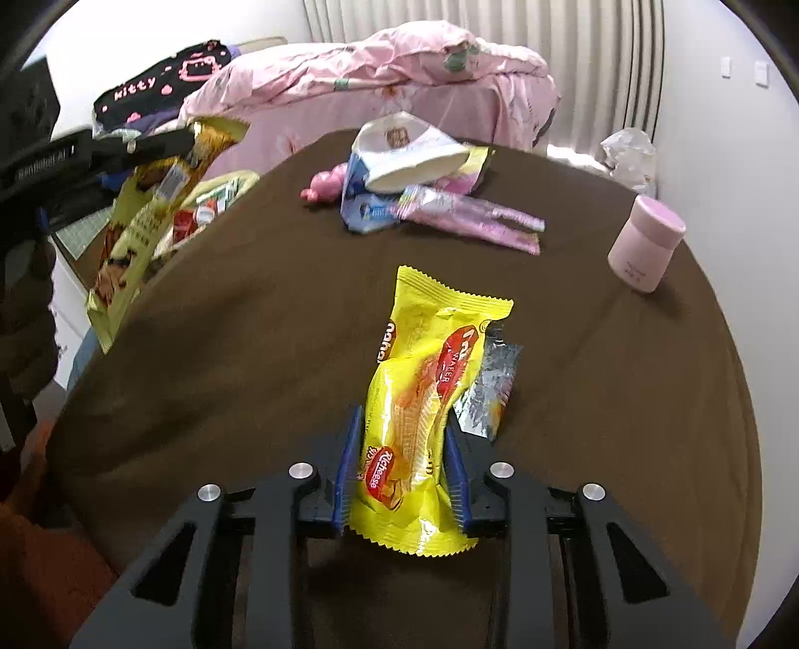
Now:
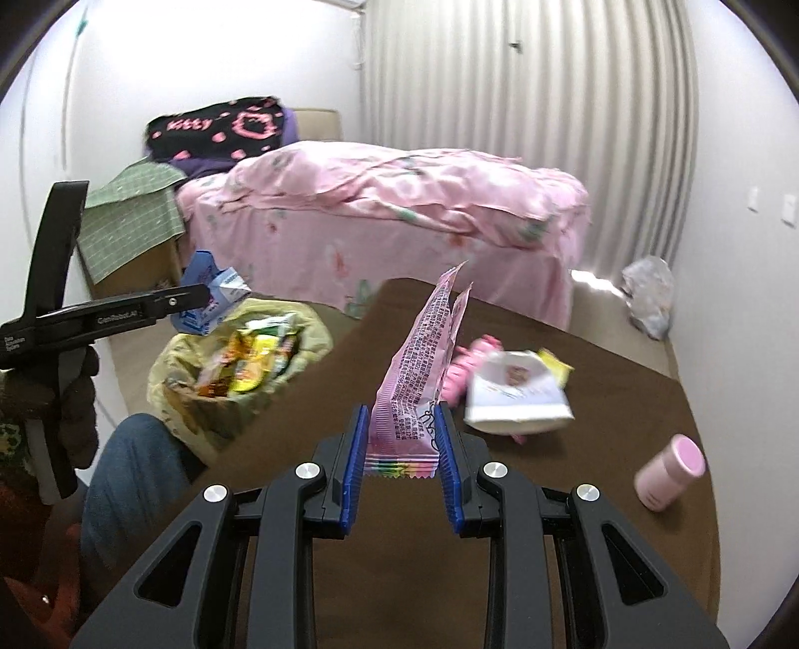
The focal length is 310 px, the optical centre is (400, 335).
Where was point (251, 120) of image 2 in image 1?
[196, 65]
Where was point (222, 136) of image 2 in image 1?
[170, 88]
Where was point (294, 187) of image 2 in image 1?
[237, 95]
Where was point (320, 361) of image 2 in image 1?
[248, 189]
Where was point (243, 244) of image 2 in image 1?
hidden
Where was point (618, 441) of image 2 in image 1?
[578, 220]
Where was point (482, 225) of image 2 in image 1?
[411, 72]
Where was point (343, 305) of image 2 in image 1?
hidden
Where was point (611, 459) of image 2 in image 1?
[569, 231]
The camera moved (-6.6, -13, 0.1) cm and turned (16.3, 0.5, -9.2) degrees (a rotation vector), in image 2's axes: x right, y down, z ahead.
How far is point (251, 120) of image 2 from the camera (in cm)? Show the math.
Same point in image 1: (196, 65)
Lens distortion: too large to triangulate
Depth ≈ 151.5 cm
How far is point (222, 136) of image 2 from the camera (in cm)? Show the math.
Same point in image 1: (170, 88)
Lens distortion: too large to triangulate
Depth ≈ 139.8 cm
